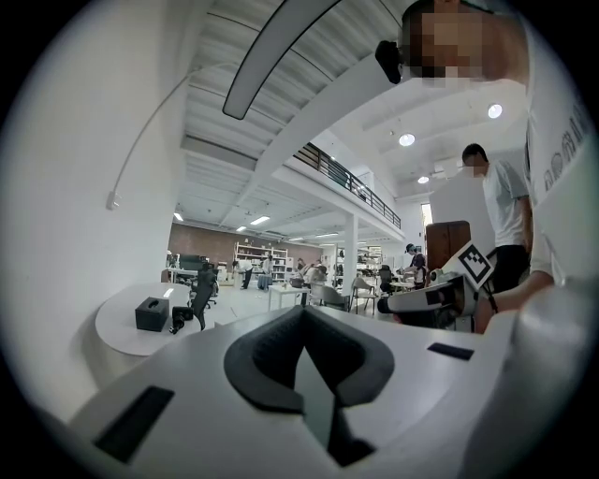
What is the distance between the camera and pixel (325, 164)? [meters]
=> Looks like 3.142 meters.
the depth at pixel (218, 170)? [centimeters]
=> 227.8 centimeters, roughly.
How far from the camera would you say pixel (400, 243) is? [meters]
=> Roughly 6.368 meters.
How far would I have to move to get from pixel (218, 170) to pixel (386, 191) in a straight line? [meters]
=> approx 6.915 meters
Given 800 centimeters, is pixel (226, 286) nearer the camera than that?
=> Yes
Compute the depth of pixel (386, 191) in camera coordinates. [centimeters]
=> Close to 602.6 centimeters.
